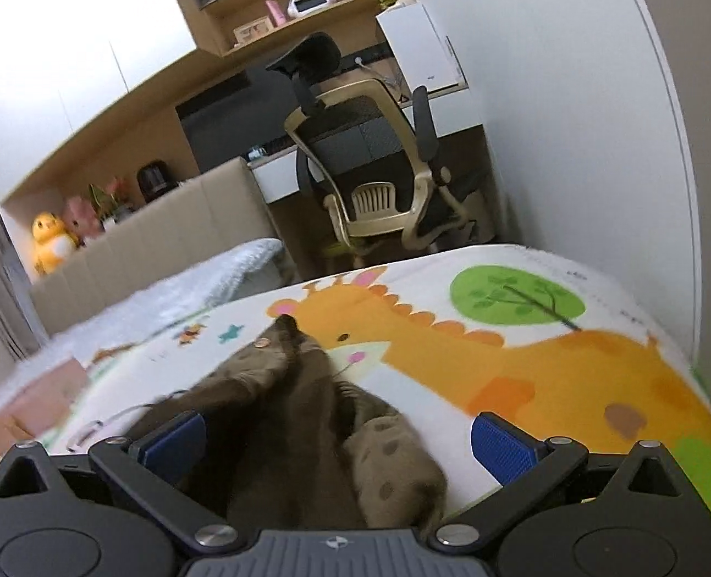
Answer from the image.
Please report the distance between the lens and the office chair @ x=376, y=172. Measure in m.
1.4 m or so.
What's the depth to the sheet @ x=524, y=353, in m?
Approximately 0.3 m.
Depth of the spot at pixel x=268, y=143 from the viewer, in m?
That's 1.8 m.
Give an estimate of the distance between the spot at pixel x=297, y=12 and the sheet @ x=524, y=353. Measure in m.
Looks like 2.0 m.
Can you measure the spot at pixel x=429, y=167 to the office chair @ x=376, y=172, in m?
Looks like 0.3 m.
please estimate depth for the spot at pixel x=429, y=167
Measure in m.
Somewhere near 1.2 m.
